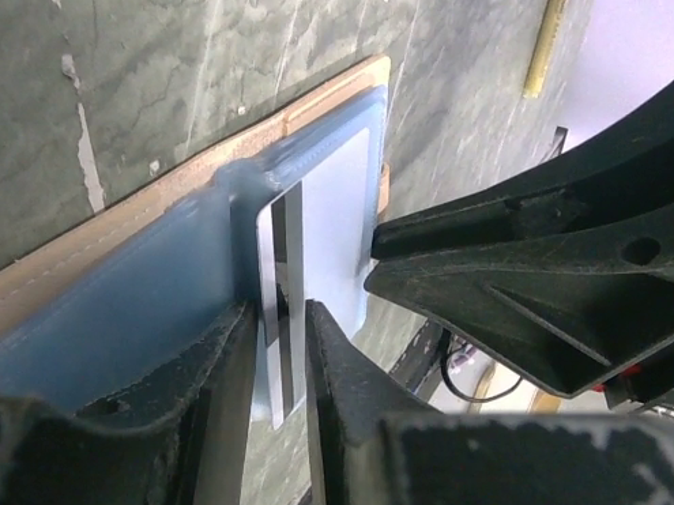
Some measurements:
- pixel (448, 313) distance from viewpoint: 7.3 inches
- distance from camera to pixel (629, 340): 6.6 inches
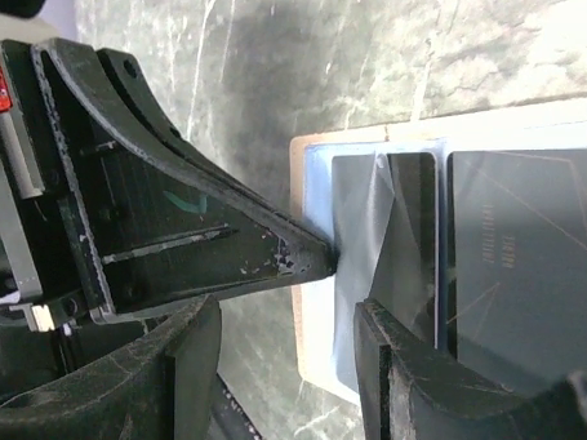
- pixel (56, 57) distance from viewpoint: 6.7 inches
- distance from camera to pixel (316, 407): 9.1 inches
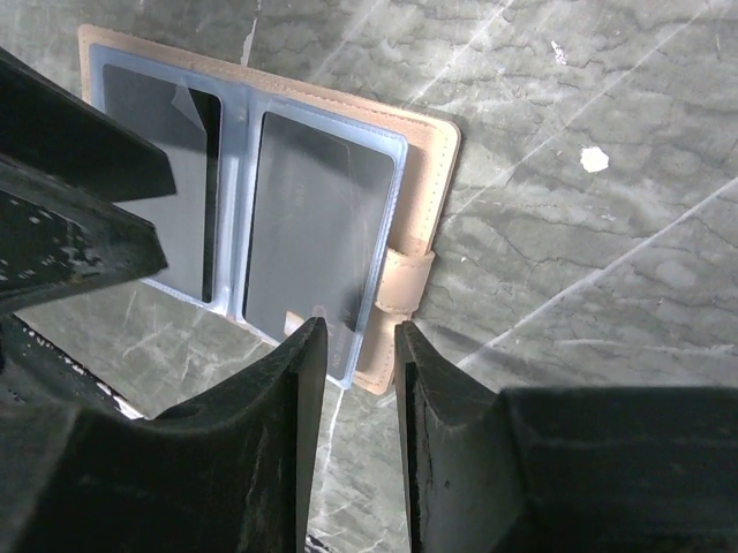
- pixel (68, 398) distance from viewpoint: 11.4 inches
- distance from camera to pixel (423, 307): 6.4 inches
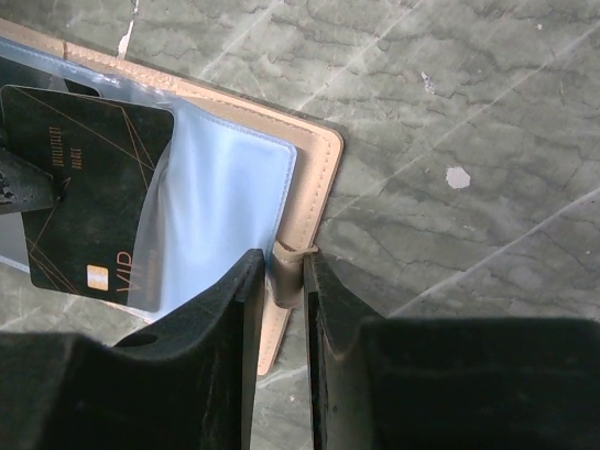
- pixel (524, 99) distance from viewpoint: 4.6 inches
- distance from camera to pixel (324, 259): 6.1 inches
